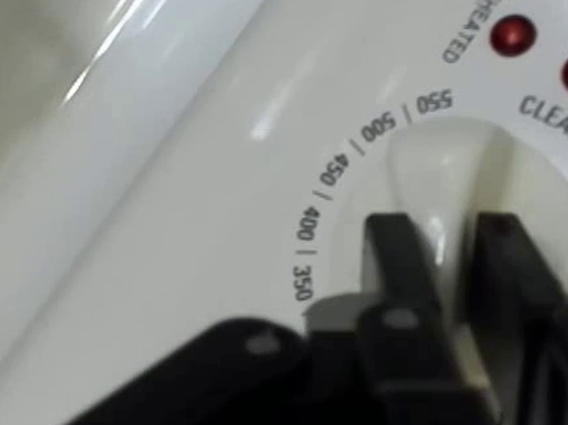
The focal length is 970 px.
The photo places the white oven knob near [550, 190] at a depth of 185 mm.
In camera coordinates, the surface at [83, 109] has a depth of 357 mm.
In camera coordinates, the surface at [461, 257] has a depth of 179 mm.
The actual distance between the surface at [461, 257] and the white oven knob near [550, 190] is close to 23 mm.
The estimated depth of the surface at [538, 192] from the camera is 184 mm.
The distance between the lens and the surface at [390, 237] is 158 mm.
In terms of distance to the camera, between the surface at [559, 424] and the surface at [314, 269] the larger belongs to the surface at [314, 269].
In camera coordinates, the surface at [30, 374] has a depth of 234 mm.
